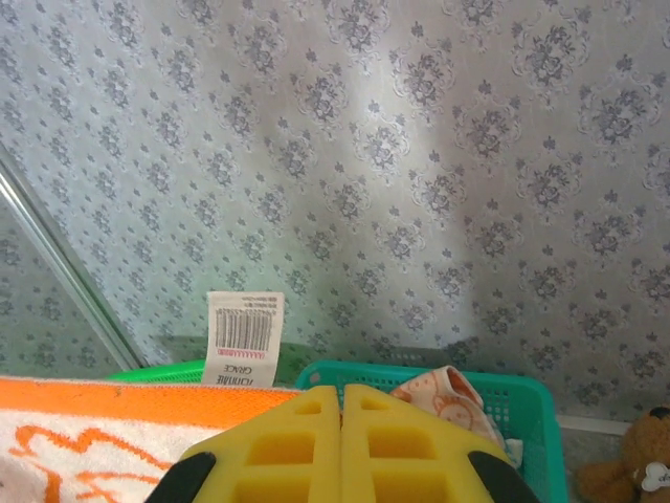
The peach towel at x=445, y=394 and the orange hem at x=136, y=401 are 49cm apart.
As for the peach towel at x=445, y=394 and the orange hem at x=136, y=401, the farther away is the peach towel.
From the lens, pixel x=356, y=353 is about 68cm away.
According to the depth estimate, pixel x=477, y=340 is 58cm from the camera.
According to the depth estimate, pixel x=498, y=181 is 45cm from the camera.
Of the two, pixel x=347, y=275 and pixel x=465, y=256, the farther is pixel x=347, y=275.
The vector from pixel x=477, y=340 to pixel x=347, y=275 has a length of 21cm.
